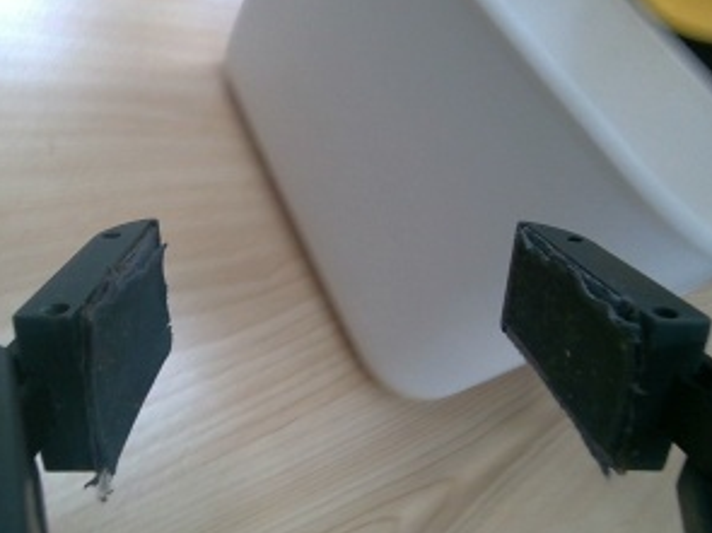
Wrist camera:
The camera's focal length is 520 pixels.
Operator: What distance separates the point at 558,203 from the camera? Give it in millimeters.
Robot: 163 mm
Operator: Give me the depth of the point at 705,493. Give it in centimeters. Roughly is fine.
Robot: 7 cm
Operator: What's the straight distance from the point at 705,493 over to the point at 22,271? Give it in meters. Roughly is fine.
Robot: 0.21 m
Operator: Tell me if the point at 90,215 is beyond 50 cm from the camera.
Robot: no
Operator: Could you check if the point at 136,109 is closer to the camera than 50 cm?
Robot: yes
